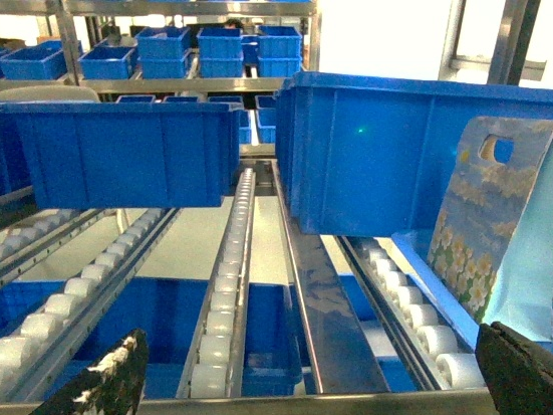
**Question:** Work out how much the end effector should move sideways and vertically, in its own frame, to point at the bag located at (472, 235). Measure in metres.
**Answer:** Right by 0.140 m / down by 0.080 m.

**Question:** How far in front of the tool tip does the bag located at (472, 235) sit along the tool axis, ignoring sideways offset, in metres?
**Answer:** 0.200 m.

